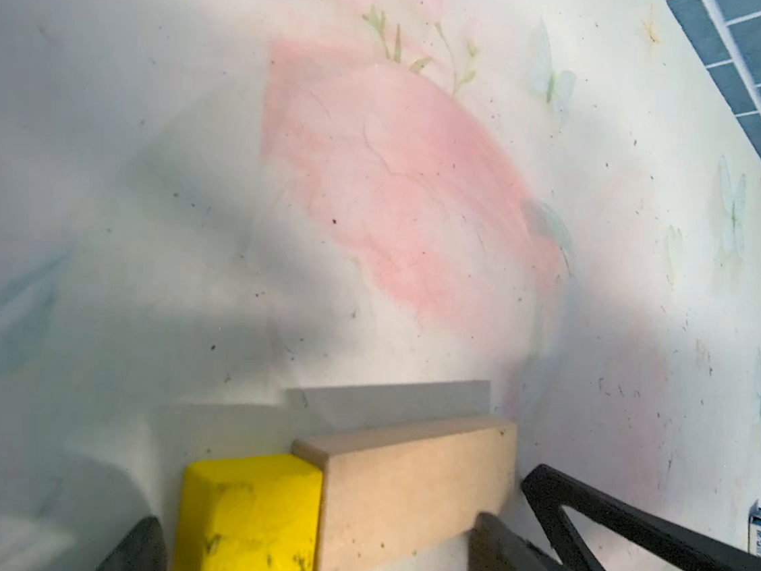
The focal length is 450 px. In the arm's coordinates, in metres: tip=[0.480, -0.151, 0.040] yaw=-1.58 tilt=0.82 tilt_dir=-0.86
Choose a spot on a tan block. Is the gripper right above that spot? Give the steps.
Tan block: at (413, 490)
Going straight down, the gripper lands at: (287, 502)
Gap right in the image ≈ 0.043 m
Gap up in the image ≈ -0.009 m, ignoring height (the point only appears above the landing spot because of the viewpoint)
Image right, in the arm's axes = (cos(yaw), sin(yaw)) = (cos(-1.58), sin(-1.58)) = (-0.009, -1.000)
Image up, in the arm's axes = (-sin(yaw), cos(yaw)) = (1.000, -0.009)
Move = gap right * image right + gap up * image up = 0.043 * (-0.009, -1.000) + (-0.009) * (1.000, -0.009) = (-0.009, -0.043) m
Target = tip + move = (0.480, -0.151) + (-0.009, -0.043) = (0.471, -0.194) m
Length of the move = sqrt((-0.009)^2 + (-0.043)^2) = 0.044 m
Lined up (within 0.02 m)? 0.044 >= 0.02, so no
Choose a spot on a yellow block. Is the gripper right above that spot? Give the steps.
Yellow block: at (245, 547)
Going straight down, the gripper lands at: (287, 502)
Gap right in the image ≈ -0.011 m
Gap up in the image ≈ -0.006 m
Image right, in the arm's axes = (cos(yaw), sin(yaw)) = (cos(-1.58), sin(-1.58)) = (-0.009, -1.000)
Image up, in the arm's axes = (-sin(yaw), cos(yaw)) = (1.000, -0.009)
Move = gap right * image right + gap up * image up = -0.011 * (-0.009, -1.000) + (-0.006) * (1.000, -0.009) = (-0.006, 0.011) m
Target = tip + move = (0.480, -0.151) + (-0.006, 0.011) = (0.474, -0.140) m
Length of the move = sqrt((-0.006)^2 + 0.011^2) = 0.013 m
Lined up (within 0.02 m)? 0.013 < 0.02, so yes
